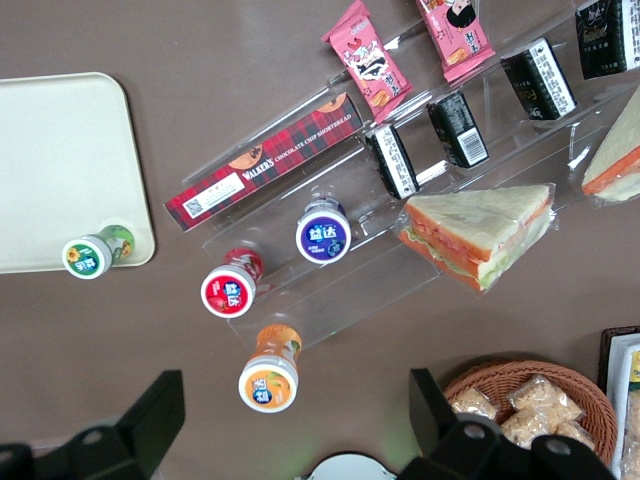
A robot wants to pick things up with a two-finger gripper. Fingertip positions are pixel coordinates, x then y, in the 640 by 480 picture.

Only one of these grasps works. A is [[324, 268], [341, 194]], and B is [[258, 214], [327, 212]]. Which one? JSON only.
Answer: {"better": "A", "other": "finger_hits_object"}

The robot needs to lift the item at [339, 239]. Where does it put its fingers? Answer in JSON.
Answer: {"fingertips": [[289, 227], [360, 234]]}

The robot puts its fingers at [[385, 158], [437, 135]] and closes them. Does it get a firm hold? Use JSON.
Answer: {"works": false, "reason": "finger_hits_object"}

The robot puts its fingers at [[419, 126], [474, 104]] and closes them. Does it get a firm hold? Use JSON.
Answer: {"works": true}

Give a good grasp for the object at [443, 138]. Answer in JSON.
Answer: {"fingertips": [[431, 142], [477, 118]]}

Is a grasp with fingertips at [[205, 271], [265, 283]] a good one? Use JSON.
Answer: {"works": true}

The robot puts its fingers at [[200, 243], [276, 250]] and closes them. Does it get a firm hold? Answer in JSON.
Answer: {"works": false, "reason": "slips"}

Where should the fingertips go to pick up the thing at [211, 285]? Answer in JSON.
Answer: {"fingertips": [[204, 265], [263, 300]]}

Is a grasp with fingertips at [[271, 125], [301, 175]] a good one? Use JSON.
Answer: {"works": true}

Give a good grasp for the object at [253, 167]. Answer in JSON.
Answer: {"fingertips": [[250, 138], [279, 186]]}

